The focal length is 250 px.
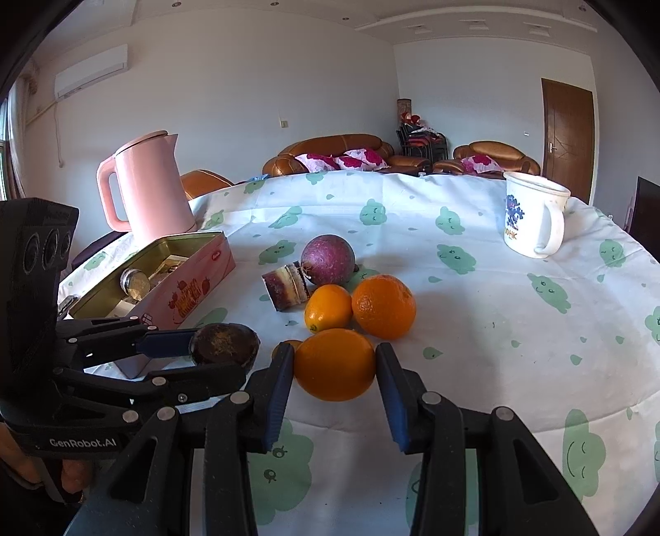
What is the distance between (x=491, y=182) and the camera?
35.2 centimetres

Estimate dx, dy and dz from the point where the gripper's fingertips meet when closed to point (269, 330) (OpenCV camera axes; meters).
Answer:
(-0.054, 0.001, 0.073)

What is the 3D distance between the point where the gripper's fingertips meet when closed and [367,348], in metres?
0.023

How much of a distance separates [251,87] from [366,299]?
3.047m

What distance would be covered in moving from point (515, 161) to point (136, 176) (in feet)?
12.602

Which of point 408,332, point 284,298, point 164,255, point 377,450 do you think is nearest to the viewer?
point 377,450

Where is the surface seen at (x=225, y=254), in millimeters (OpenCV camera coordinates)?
(-130, -36, 284)

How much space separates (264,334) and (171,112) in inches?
106.26

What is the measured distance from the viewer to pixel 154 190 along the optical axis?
0.359 m

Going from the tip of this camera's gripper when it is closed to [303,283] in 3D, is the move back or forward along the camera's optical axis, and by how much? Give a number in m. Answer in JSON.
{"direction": "forward", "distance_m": 0.081}

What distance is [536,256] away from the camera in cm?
24.7

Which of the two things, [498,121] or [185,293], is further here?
[498,121]

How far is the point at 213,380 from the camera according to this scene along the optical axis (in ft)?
0.363

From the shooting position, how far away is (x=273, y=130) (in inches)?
97.81

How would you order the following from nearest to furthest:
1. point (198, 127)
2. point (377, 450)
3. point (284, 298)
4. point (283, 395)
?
1. point (283, 395)
2. point (377, 450)
3. point (284, 298)
4. point (198, 127)

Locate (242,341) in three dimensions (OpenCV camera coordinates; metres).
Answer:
(-0.053, 0.034, 0.140)

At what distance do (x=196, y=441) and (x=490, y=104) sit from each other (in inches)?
176.94

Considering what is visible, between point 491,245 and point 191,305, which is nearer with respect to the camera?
point 191,305

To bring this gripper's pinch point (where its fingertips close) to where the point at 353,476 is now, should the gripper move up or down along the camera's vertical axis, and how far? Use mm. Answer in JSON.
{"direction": "down", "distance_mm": 61}

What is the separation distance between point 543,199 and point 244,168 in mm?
2806

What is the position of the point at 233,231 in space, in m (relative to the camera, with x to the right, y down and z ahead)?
(-0.174, -0.093, 0.413)

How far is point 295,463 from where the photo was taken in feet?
0.360

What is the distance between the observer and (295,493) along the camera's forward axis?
0.095 metres

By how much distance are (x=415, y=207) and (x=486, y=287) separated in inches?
8.09

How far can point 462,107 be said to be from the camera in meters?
2.932

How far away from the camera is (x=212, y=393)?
0.110 metres

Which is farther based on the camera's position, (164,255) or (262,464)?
(164,255)
